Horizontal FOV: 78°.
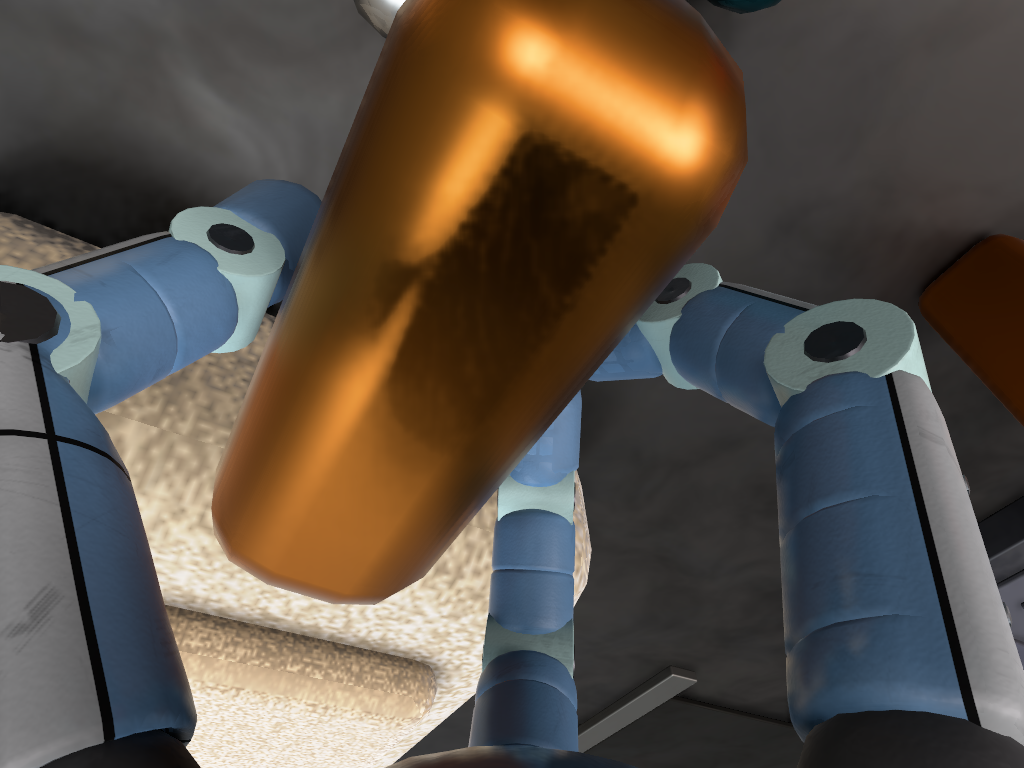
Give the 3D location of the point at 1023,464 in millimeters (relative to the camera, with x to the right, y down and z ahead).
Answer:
(324, 51, 404)

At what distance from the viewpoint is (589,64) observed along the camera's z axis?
67 millimetres

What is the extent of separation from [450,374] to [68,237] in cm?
24.2

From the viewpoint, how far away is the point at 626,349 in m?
0.115

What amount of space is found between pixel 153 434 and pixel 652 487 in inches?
11.29

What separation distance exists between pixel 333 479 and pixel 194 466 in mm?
143

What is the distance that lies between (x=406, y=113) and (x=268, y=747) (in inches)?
12.05

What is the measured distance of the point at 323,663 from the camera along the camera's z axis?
0.268m

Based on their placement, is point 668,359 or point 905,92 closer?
point 668,359

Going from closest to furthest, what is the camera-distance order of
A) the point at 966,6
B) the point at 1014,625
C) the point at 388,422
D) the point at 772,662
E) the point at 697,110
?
the point at 697,110
the point at 388,422
the point at 966,6
the point at 1014,625
the point at 772,662

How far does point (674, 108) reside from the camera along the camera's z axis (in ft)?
0.230

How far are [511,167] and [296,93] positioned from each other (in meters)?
0.209

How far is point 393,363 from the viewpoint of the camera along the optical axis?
0.089 meters

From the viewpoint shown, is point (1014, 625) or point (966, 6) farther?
point (1014, 625)

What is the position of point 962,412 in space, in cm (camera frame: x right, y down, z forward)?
(26.2, 1.7, 37.1)

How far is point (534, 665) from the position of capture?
11.8cm

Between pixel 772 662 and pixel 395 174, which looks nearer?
pixel 395 174

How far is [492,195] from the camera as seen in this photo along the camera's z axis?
2.89 inches

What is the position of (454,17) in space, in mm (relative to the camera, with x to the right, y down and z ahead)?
(-6, -39, 68)

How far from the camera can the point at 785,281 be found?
0.307 m

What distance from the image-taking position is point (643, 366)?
0.116 meters

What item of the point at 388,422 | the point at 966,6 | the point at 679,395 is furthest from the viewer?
the point at 679,395
